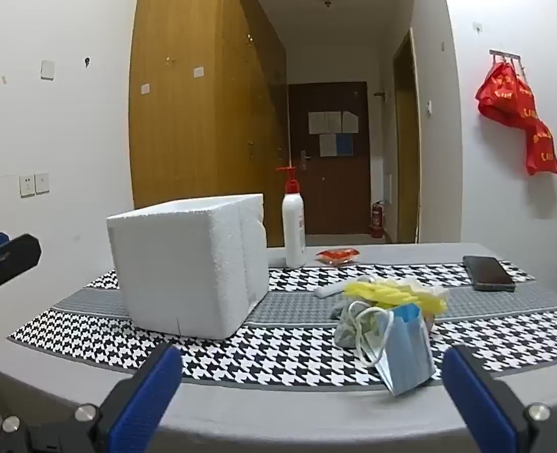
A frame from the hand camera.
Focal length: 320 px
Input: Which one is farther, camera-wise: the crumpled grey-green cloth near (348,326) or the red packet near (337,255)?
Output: the red packet
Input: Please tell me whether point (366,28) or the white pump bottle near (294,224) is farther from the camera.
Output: point (366,28)
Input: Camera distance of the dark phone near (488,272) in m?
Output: roughly 0.47 m
